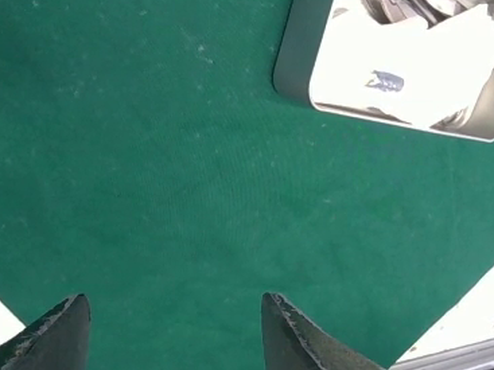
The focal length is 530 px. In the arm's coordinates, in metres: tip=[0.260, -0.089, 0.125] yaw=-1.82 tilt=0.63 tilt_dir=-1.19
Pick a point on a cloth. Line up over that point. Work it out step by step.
Cloth: at (42, 59)
Where the gripper would land: (54, 165)
Offset right in the image ≈ 0.001 m
Offset up in the image ≈ 0.047 m
Image right, in the arm's axes = (cos(yaw), sin(yaw)) = (cos(-1.82), sin(-1.82)) = (-0.247, -0.969)
Image up, in the arm's axes = (-sin(yaw), cos(yaw)) = (0.969, -0.247)
Move = offset right * image right + offset up * image up = 0.001 * (-0.247, -0.969) + 0.047 * (0.969, -0.247) = (0.045, -0.013) m
Target = tip + move = (0.260, -0.089) + (0.045, -0.013) = (0.305, -0.102) m
Distance to move = sqrt(0.045^2 + (-0.013)^2) = 0.047 m
Already lined up (within 0.02 m)? 0.047 >= 0.02, so no
